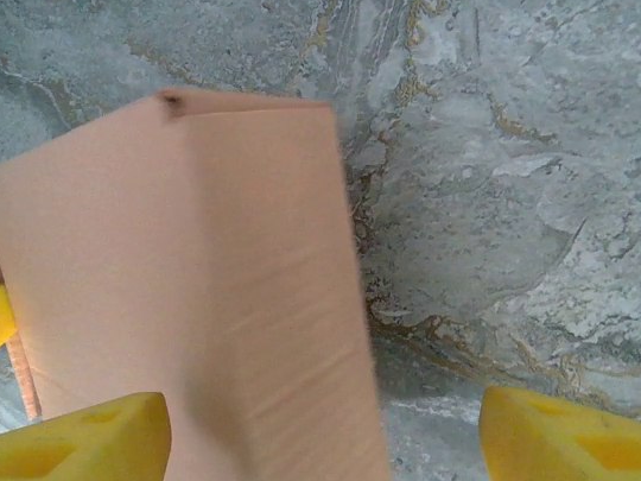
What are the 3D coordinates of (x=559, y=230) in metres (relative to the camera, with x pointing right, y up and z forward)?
(0.062, 0.002, 0.121)

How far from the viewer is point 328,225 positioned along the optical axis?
0.11 meters

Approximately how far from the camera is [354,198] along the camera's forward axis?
14.5 cm

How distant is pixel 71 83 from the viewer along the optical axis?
0.635 feet

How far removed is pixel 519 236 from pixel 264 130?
0.08 metres

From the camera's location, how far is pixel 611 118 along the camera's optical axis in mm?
110

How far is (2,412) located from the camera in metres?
0.29

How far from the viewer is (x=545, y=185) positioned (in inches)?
4.72

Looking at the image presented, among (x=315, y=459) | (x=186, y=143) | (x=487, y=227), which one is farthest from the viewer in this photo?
(x=487, y=227)

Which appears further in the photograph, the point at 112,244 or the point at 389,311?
the point at 389,311

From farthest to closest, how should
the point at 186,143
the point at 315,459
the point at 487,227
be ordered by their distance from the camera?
the point at 487,227
the point at 315,459
the point at 186,143

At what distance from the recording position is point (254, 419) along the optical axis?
0.307 ft

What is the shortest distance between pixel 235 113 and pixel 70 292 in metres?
0.08

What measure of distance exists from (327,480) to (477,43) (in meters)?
0.12

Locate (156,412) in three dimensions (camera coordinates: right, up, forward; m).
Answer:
(-0.032, -0.033, 0.089)

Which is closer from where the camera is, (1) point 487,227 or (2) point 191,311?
(2) point 191,311

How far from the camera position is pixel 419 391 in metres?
0.15

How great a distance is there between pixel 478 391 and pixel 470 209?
56mm

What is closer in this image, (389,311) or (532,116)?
(532,116)

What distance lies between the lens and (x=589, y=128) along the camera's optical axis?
0.369 ft

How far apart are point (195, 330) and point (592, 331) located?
10.2 cm

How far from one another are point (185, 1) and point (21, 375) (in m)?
0.16

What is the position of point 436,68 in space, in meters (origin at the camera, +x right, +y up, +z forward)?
(0.032, 0.047, 0.126)
